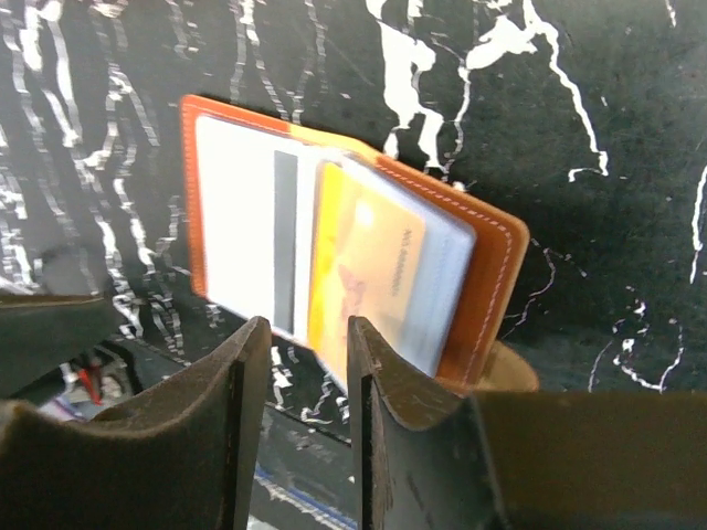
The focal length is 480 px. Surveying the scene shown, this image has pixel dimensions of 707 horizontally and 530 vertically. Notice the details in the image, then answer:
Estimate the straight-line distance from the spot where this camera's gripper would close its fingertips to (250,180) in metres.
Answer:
0.076

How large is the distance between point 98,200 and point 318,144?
0.173 meters

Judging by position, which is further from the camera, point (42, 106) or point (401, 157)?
point (42, 106)

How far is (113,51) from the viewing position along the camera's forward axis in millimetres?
219

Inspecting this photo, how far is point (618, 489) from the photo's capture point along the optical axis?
0.031 meters

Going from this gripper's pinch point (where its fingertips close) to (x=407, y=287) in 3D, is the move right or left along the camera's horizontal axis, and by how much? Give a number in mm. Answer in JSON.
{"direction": "right", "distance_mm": 32}

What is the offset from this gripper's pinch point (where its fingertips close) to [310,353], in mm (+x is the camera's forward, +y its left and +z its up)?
(87, 6, -25)

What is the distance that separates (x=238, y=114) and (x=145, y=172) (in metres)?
0.083

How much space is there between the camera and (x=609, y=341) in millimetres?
158

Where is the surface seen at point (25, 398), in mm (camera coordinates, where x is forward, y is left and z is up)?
(340, 244, -99)

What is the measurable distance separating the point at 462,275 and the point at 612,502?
0.362ft

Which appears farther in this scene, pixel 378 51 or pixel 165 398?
pixel 378 51

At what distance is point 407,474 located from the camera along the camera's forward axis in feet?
0.180

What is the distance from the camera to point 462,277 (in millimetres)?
139

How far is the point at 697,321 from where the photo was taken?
143 mm

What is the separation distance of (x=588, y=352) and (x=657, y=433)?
143 millimetres

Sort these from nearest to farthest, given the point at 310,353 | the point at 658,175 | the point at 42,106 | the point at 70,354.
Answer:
1. the point at 658,175
2. the point at 70,354
3. the point at 310,353
4. the point at 42,106

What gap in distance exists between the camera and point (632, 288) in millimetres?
148

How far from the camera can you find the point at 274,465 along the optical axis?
0.302 meters

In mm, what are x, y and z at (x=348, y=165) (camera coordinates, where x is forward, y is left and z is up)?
(166, 2, 34)

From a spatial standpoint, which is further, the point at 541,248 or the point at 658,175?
the point at 541,248

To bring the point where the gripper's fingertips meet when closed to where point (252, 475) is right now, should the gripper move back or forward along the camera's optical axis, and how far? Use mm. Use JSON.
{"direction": "back", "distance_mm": 22}

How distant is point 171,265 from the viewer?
0.872ft

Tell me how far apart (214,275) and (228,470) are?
0.151 m

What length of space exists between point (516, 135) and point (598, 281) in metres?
0.052

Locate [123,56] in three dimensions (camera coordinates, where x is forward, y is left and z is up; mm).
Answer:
(217, 107, 97)

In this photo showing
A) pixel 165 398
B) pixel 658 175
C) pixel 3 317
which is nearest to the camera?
pixel 165 398
